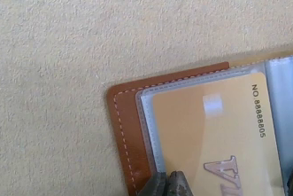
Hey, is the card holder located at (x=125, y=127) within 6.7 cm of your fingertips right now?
Yep

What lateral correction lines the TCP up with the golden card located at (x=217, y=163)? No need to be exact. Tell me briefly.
Close to 2 cm to the right.

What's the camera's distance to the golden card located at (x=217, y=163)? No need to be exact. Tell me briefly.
Its depth is about 16 cm.

